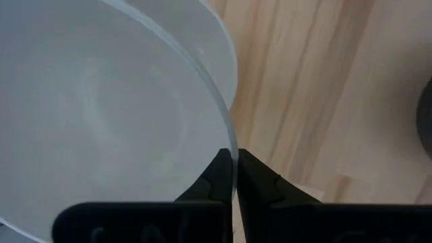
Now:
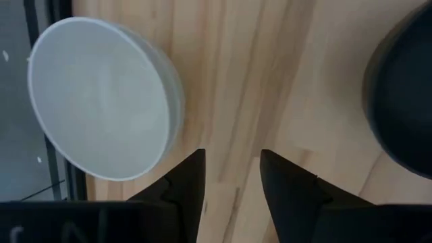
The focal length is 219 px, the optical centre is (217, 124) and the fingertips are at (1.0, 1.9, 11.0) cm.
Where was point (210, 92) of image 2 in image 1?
[250, 114]
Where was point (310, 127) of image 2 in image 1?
[353, 153]
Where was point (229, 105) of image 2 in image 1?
[268, 128]
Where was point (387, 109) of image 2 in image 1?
out of view
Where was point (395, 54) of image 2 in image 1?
out of view
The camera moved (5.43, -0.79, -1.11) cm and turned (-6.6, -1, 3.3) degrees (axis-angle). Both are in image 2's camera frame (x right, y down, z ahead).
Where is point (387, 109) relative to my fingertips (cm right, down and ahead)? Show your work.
Match in image 1: out of view, so can't triangulate
Depth by eye ≈ 21.4 cm
Right of the camera ≈ 16.9 cm
Down from the camera ≈ -1.4 cm
From the fingertips = (right, down, depth) − fingertips = (16.9, -1.4, 21.4) − (1.0, 1.9, 11.0) = (15.9, -3.3, 10.4) cm
If I closed now, would that point be between the fingertips? no
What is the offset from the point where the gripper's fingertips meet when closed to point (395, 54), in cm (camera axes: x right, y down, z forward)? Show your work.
Match in image 1: out of view, so can't triangulate
Depth by eye ≈ 20.0 cm
Right of the camera ≈ 16.4 cm
Down from the camera ≈ -6.5 cm
From the fingertips = (right, down, depth) − fingertips = (16.4, -6.5, 20.0) − (1.0, 1.9, 11.0) = (15.4, -8.4, 9.0) cm
If I closed now, would that point be between the fingertips? no
